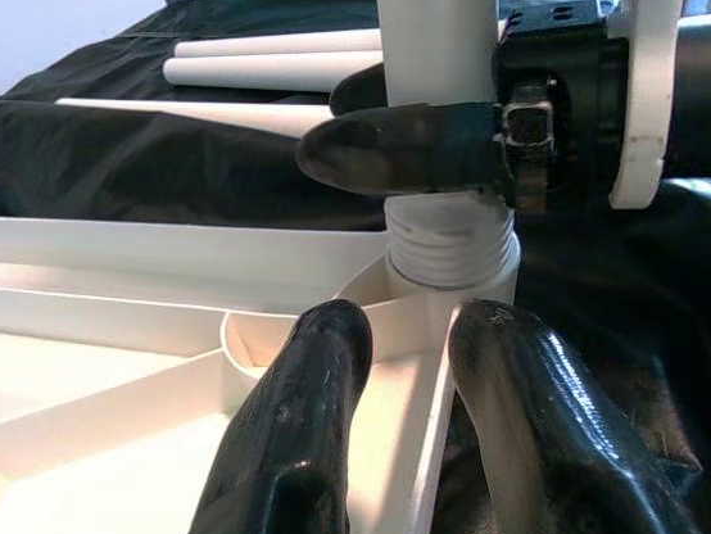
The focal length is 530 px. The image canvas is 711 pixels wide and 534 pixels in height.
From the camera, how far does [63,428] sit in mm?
189

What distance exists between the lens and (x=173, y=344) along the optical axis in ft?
0.74

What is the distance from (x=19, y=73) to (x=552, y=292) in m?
0.69

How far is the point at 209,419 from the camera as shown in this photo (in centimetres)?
20.2

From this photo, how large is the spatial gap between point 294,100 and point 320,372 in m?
0.38

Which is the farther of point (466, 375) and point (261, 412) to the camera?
point (466, 375)

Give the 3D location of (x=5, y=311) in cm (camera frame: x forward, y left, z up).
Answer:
(25.6, 17.1, -2.2)

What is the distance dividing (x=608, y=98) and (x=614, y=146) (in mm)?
13

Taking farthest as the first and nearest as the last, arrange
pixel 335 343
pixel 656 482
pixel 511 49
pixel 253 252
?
pixel 253 252 → pixel 511 49 → pixel 335 343 → pixel 656 482

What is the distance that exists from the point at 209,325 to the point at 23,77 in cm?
61.2

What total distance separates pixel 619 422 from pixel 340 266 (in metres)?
0.18

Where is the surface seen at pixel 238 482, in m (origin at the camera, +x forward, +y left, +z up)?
(0.059, 0.013, -0.024)

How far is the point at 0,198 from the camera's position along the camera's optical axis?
35.7cm

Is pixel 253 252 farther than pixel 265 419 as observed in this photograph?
Yes

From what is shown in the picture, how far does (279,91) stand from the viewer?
0.45 metres

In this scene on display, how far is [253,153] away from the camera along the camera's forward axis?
12.68 inches

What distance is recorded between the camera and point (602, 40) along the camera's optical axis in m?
0.13

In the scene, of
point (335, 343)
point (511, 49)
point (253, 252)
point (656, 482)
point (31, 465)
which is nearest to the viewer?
point (656, 482)

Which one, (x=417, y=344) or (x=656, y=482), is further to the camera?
(x=417, y=344)

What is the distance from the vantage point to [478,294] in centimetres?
20.0

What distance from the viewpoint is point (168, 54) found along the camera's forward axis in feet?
1.93

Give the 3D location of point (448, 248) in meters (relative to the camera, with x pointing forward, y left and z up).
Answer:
(0.188, -0.034, 0.007)

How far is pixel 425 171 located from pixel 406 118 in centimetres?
1.6
